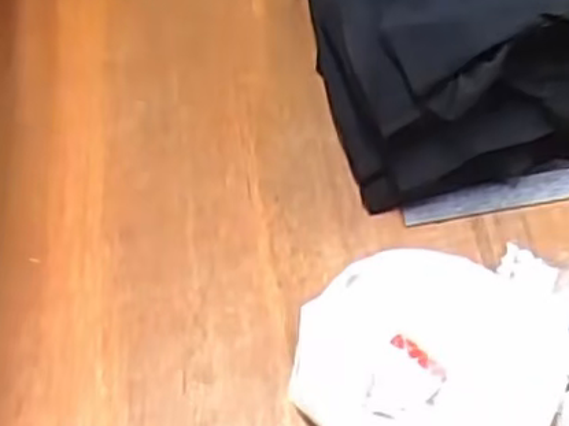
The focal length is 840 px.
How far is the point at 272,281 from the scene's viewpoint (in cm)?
71.8

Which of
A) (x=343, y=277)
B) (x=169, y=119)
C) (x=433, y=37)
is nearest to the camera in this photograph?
(x=433, y=37)

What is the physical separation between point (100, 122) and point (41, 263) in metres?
0.153

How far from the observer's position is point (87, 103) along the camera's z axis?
84.3cm

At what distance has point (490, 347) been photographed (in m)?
0.644

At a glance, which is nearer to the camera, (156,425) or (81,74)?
(156,425)

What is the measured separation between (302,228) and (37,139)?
0.271 meters

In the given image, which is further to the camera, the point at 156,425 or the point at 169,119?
the point at 169,119

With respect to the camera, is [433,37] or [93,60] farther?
[93,60]

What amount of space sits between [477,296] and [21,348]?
0.374 metres

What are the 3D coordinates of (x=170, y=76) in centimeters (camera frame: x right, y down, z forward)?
(-11.4, -13.9, 86.1)

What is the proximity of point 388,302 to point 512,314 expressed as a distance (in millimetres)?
98

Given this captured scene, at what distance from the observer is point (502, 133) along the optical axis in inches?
25.91

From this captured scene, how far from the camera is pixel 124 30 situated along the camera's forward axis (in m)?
0.889

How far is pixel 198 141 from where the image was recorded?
2.644ft

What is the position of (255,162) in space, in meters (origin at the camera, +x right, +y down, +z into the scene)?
(-0.026, -0.047, 0.779)

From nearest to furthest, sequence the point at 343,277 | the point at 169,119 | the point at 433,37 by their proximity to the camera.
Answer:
1. the point at 433,37
2. the point at 343,277
3. the point at 169,119

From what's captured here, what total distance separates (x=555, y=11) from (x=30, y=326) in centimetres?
49.3

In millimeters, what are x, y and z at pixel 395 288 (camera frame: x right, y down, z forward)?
(88, 60, 664)

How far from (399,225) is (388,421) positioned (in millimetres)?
174

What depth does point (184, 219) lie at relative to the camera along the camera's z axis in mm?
763

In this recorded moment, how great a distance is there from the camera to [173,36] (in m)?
0.887

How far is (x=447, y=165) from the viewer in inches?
26.50
